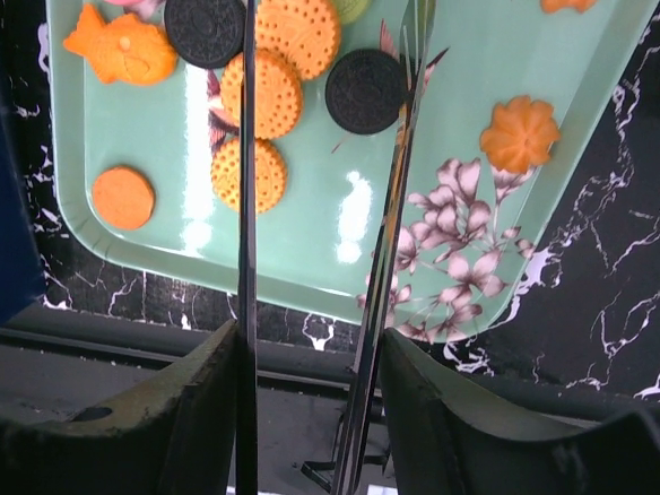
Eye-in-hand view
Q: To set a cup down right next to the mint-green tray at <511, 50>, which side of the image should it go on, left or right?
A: Right
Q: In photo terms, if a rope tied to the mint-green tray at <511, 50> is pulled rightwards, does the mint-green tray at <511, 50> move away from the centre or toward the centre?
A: Away from the centre
